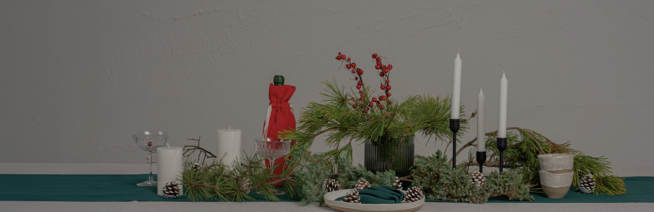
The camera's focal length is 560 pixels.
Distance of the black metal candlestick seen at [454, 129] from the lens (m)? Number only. 1.49
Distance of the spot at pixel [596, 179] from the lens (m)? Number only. 1.65
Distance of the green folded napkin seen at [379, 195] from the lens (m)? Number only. 1.39
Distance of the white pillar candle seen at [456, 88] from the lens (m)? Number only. 1.48
